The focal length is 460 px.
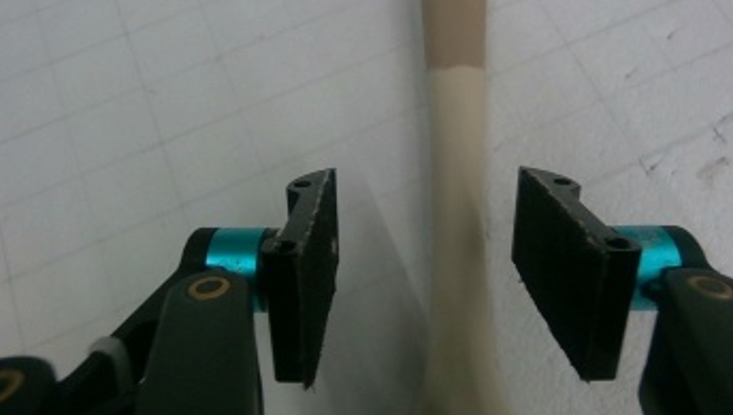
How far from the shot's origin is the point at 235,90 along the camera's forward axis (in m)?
0.13

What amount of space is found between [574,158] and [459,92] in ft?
0.12

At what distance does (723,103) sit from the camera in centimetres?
12.5

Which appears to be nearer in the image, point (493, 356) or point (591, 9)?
point (493, 356)

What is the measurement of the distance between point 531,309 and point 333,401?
0.175 ft

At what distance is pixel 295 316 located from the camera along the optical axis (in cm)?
7.2

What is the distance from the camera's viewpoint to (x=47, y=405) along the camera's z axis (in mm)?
53

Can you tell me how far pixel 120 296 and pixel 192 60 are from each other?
0.07 metres

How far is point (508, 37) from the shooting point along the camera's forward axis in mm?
133

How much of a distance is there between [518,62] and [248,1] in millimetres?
84

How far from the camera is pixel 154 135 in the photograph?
0.13 metres

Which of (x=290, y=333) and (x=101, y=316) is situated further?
(x=101, y=316)

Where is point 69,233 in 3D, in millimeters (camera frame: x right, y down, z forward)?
(-80, 7, 127)

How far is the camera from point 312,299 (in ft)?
0.25

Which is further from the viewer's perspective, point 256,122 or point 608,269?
point 256,122

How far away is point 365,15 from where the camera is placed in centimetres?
13.7

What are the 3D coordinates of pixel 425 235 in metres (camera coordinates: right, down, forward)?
(0.015, 0.007, 0.121)
